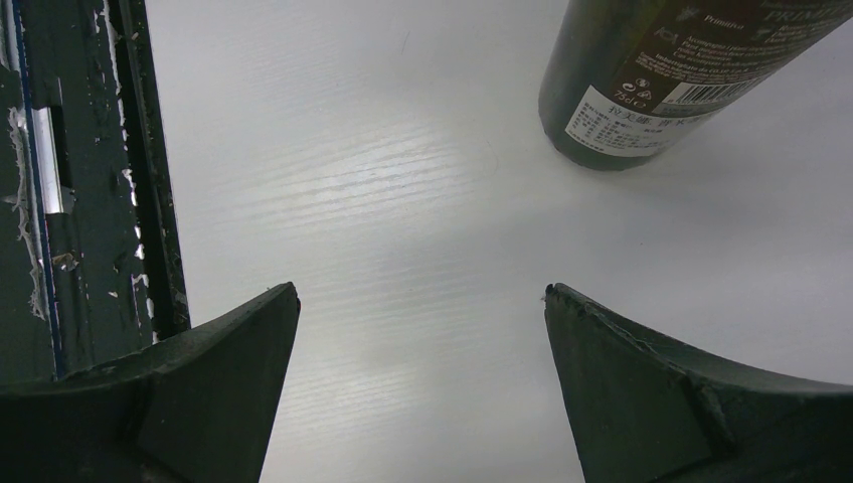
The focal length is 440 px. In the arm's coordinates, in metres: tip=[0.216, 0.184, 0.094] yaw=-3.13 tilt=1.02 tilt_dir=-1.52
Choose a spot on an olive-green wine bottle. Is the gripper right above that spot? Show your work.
Olive-green wine bottle: at (659, 59)
Spot straight below the gripper: (434, 294)
Gap right in the image ≈ 0.073 m
Gap up in the image ≈ 0.066 m
Image right, in the arm's axes = (cos(yaw), sin(yaw)) = (cos(-3.13), sin(-3.13)) = (-1.000, -0.012)
Image up, in the arm's axes = (-sin(yaw), cos(yaw)) = (0.012, -1.000)
Move = gap right * image right + gap up * image up = 0.073 * (-1.000, -0.012) + 0.066 * (0.012, -1.000) = (-0.072, -0.067) m
New position = tip + move = (0.216, 0.184) + (-0.072, -0.067) = (0.144, 0.117) m
Length of the move = sqrt((-0.072)^2 + (-0.067)^2) = 0.098 m
Lined up (within 0.02 m)? 0.098 >= 0.02, so no
